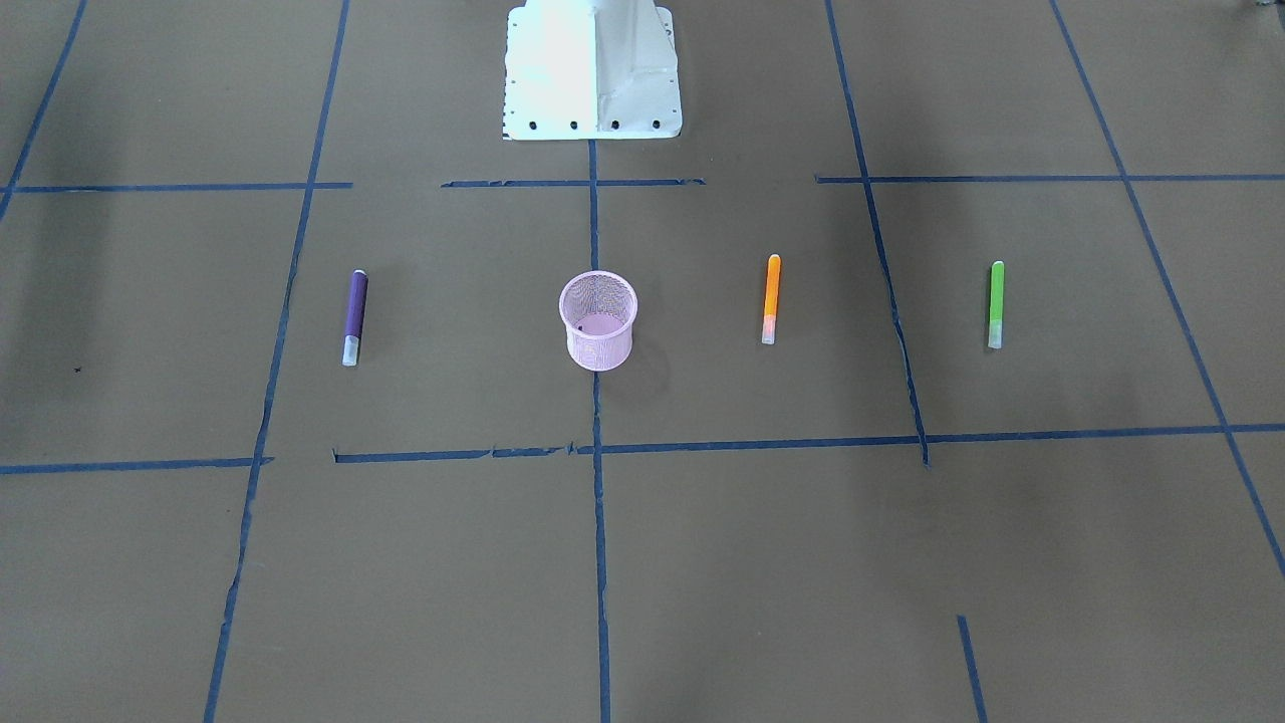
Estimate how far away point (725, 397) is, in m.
0.87
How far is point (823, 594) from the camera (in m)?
0.78
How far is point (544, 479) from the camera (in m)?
0.82
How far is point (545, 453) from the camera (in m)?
0.83
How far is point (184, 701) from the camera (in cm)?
70.5
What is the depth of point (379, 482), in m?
0.81
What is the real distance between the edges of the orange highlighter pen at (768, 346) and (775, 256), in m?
0.13
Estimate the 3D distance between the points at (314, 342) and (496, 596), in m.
0.40
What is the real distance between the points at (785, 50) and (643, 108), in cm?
27.5
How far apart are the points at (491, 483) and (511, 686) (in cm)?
22.0
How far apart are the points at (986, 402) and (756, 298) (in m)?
0.32
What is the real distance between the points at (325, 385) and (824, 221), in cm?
70.0
